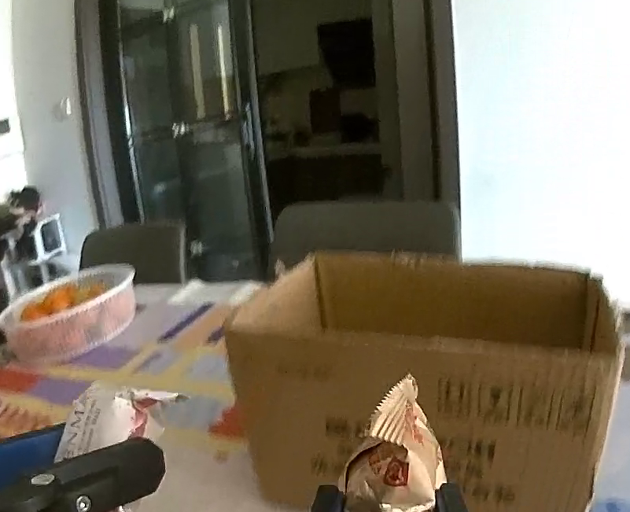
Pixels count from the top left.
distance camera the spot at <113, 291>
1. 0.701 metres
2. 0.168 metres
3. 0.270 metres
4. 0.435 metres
1
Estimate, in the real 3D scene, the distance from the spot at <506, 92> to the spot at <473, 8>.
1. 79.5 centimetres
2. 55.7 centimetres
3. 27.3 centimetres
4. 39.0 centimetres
3
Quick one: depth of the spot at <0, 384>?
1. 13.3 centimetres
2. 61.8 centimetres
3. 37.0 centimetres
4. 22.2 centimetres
2
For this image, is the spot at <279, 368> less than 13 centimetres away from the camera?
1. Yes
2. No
2
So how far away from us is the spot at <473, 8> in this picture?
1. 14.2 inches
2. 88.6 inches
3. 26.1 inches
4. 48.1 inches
4
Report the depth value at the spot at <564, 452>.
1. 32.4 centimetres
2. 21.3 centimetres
2
